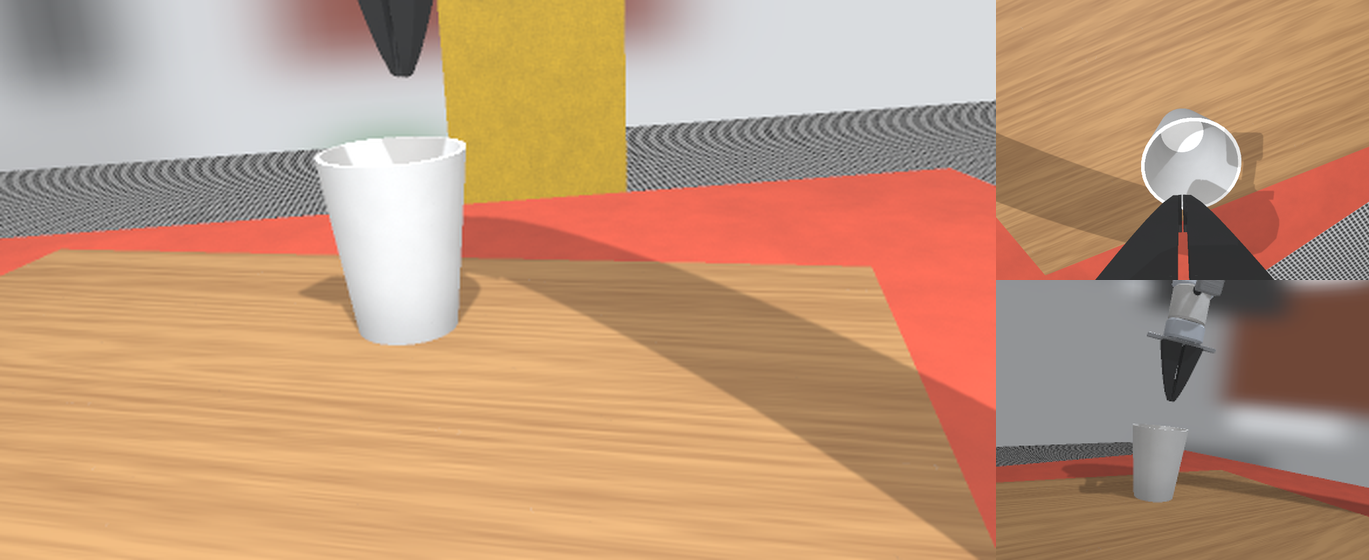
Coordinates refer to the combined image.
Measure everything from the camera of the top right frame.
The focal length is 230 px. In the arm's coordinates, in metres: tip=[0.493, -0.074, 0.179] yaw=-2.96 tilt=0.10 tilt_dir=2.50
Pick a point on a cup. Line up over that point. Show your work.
Cup: pixel (1190, 158)
Going straight down, the gripper lands at: (1173, 134)
Gap right in the picture: about 0.021 m
Gap up in the picture: about -0.027 m
Picture right, in the arm's axes = (cos(yaw), sin(yaw)) = (cos(-2.96), sin(-2.96)) = (-0.984, -0.181)
Picture up, in the arm's axes = (-sin(yaw), cos(yaw)) = (0.181, -0.984)
Move = gap right * picture right + gap up * picture up = 0.021 * (-0.984, -0.181) + (-0.027) * (0.181, -0.984) = (-0.026, 0.023) m
Goal = tip + move = (0.493, -0.074) + (-0.026, 0.023) = (0.467, -0.051) m
Length of the move = sqrt((-0.026)^2 + 0.023^2) = 0.035 m
Already lined up (within 0.02 m)? 0.035 >= 0.02, so no
